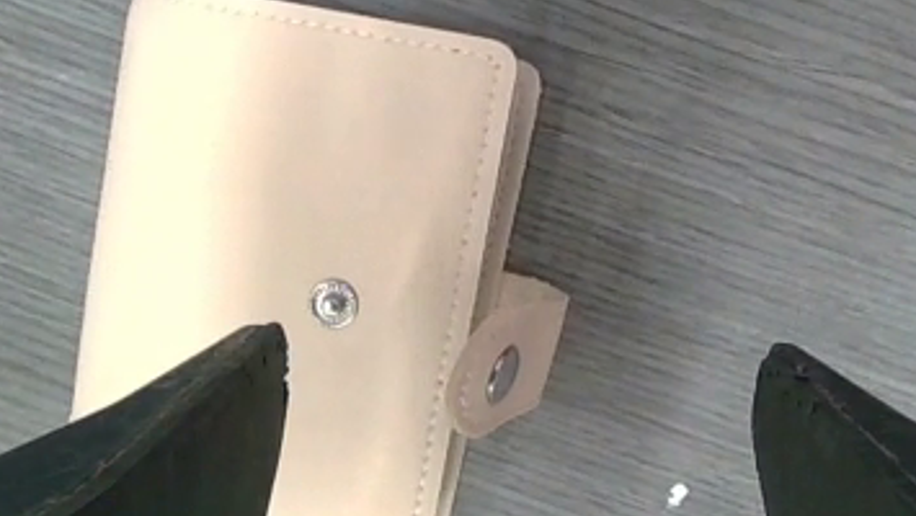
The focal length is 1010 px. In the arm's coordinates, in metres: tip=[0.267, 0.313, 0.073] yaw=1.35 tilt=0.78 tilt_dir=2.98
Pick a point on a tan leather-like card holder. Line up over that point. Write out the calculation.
Tan leather-like card holder: pixel (313, 166)
Spot straight below the gripper: (528, 322)
Error right in the picture: about -0.038 m
Error up in the picture: about 0.028 m
Picture right, in the arm's axes = (cos(yaw), sin(yaw)) = (cos(1.35), sin(1.35)) = (0.219, 0.976)
Picture up, in the arm's axes = (-sin(yaw), cos(yaw)) = (-0.976, 0.219)
Move = error right * picture right + error up * picture up = -0.038 * (0.219, 0.976) + 0.028 * (-0.976, 0.219) = (-0.036, -0.031) m
New position = tip + move = (0.267, 0.313) + (-0.036, -0.031) = (0.231, 0.282) m
Distance to move = sqrt((-0.036)^2 + (-0.031)^2) = 0.048 m
Lined up before moving (within 0.02 m)? 0.048 >= 0.02, so no
